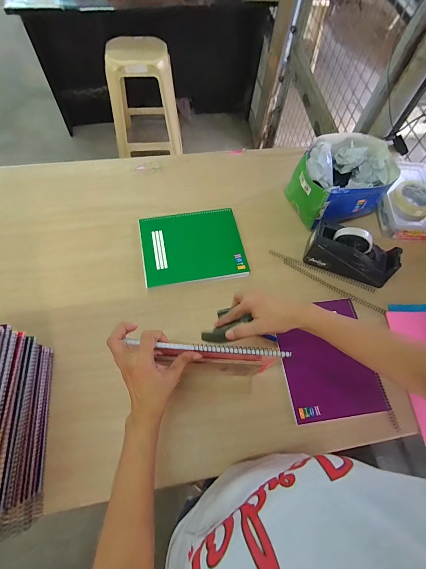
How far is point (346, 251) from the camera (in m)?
0.639
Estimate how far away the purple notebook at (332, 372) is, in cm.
62.0
